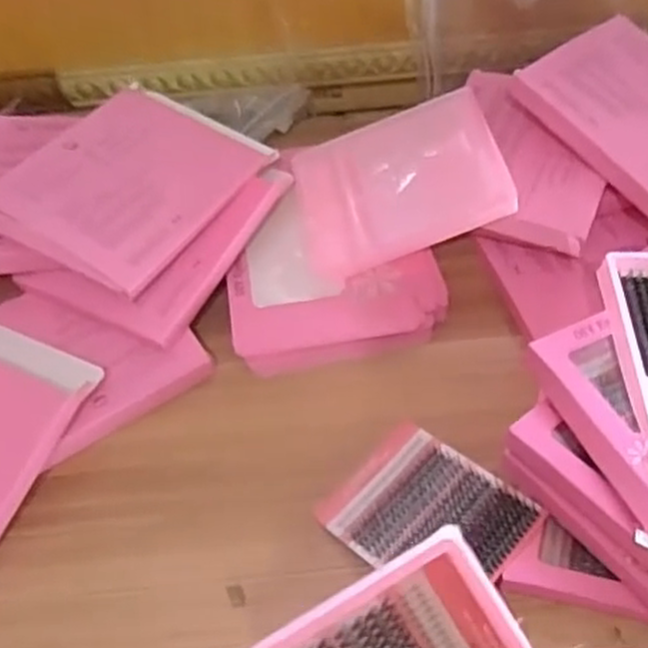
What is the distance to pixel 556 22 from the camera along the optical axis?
0.673 m

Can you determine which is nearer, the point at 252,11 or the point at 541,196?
the point at 541,196

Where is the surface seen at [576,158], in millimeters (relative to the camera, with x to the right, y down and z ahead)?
(195, -123, 585)

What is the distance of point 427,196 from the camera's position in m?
0.595

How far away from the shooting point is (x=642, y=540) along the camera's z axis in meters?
0.384

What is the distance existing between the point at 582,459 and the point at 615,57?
0.353 metres

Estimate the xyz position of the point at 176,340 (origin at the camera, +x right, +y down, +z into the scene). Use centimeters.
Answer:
(-10.4, 1.6, 55.9)

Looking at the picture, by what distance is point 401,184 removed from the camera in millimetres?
606

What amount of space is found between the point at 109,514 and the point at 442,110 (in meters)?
0.408

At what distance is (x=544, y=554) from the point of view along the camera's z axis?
17.49 inches

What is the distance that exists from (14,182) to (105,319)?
114 mm

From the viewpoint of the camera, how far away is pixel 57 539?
19.50 inches

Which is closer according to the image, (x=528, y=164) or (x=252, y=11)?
(x=528, y=164)

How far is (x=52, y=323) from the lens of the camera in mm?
592

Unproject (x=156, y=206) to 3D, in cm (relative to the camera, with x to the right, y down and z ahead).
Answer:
(-11.9, -8.0, 57.7)

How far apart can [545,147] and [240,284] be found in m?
0.259

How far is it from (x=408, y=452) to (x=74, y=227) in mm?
282

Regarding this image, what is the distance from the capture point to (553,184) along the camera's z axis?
57.3cm

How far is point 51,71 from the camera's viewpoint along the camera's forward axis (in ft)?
2.305

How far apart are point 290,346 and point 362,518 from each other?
14.8cm
